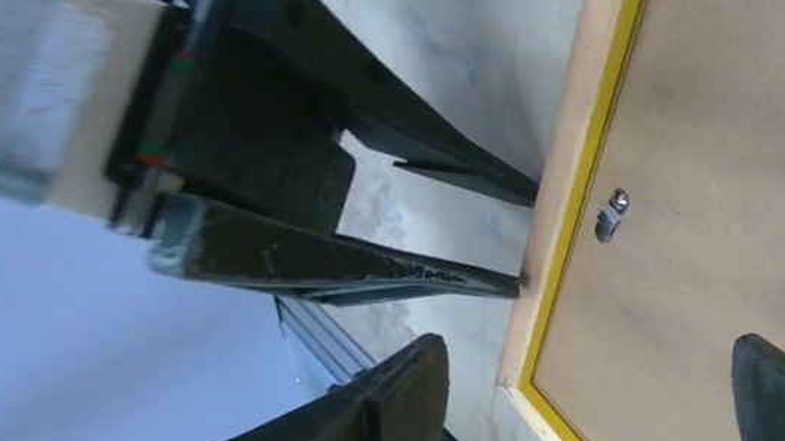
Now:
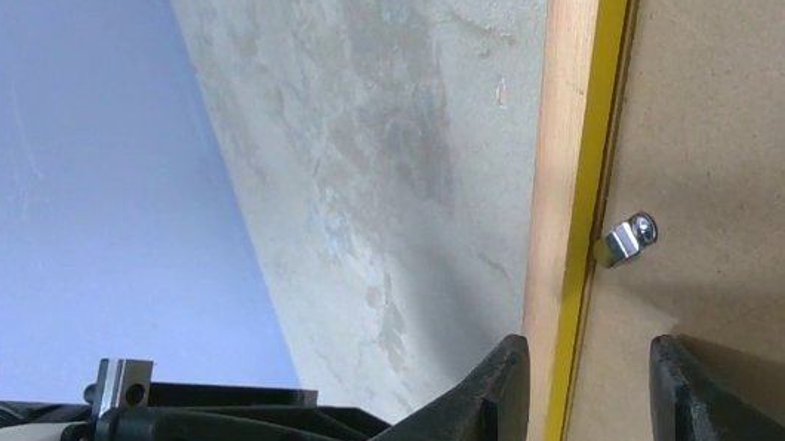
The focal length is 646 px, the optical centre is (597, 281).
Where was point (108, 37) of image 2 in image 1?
out of view
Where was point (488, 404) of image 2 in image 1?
on the gripper
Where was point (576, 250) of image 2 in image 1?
moved
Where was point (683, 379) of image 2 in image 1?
on the gripper
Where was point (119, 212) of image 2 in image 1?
out of view
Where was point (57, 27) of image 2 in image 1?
out of view
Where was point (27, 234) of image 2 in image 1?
out of view
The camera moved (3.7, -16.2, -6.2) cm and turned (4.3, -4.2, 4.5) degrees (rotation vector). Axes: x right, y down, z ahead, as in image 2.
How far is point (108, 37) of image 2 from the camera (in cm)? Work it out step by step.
Same point in image 1: out of view, so can't triangulate
Depth ~ 47.5 cm
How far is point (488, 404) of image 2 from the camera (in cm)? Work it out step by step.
Same point in image 1: it moves with the camera, so can't triangulate
Depth ~ 9.8 cm
